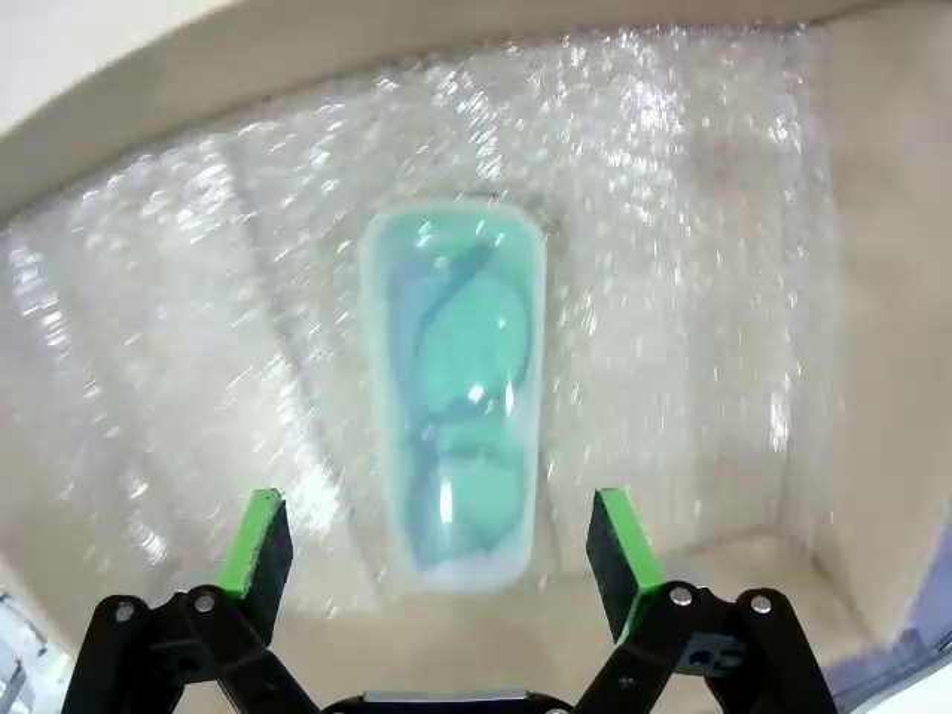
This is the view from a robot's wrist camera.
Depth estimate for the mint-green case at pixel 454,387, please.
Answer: It's about 19.2 centimeters away.
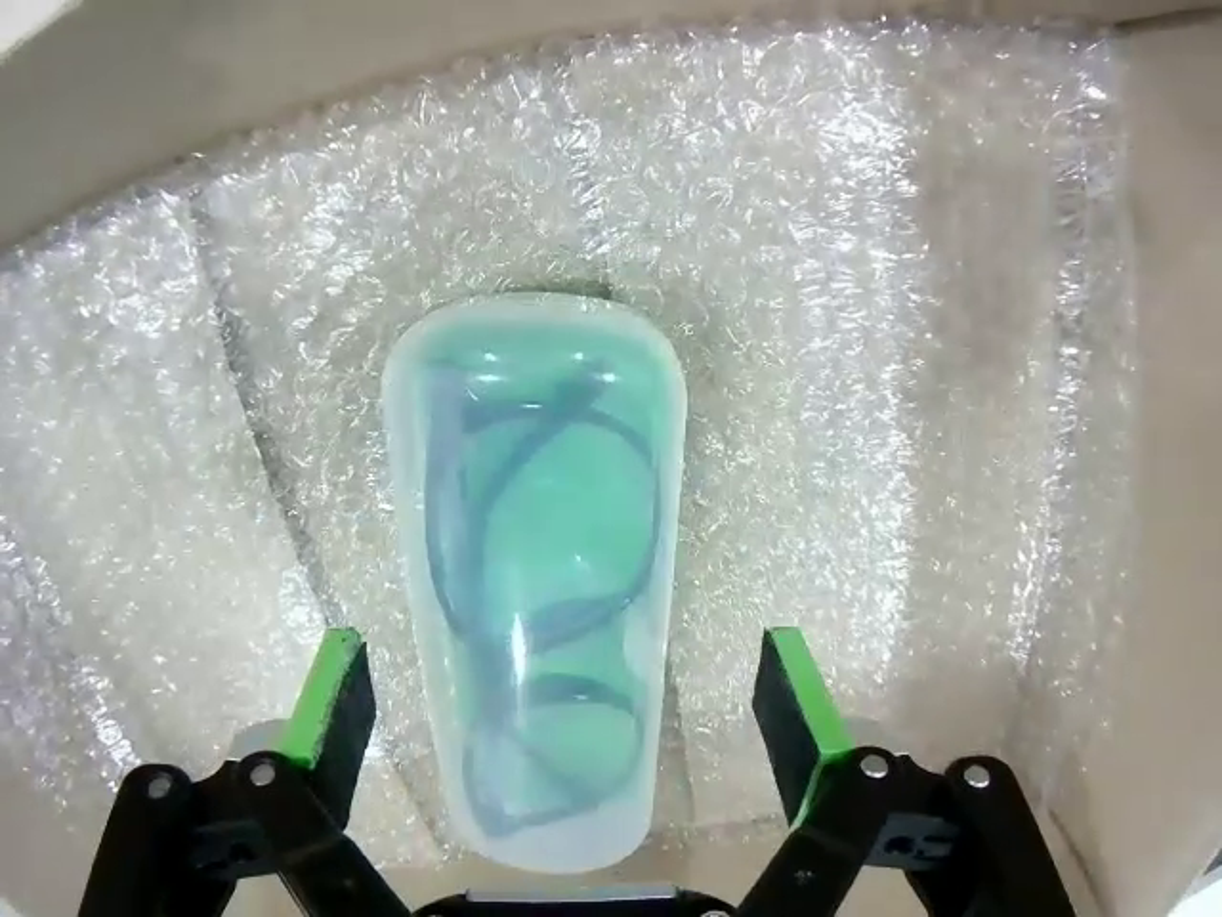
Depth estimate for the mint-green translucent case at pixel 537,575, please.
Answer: It's about 15.2 centimeters away.
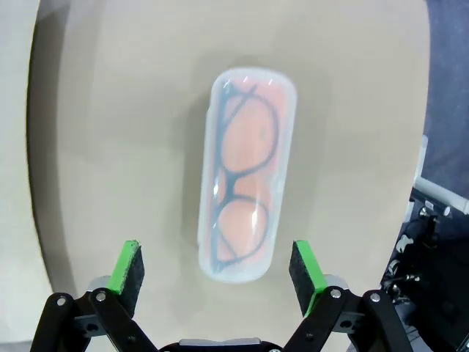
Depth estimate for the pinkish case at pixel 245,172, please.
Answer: It's about 19.3 centimeters away.
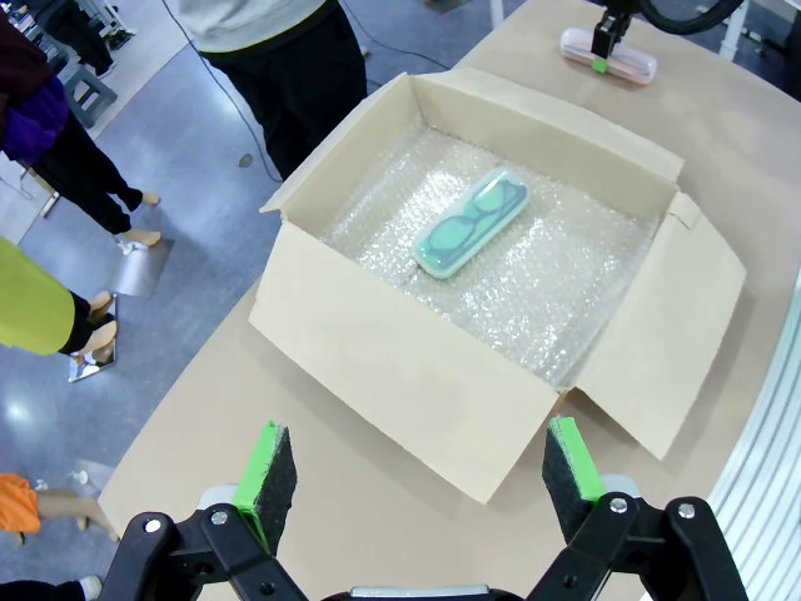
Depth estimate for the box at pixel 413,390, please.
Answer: It's about 41.4 centimeters away.
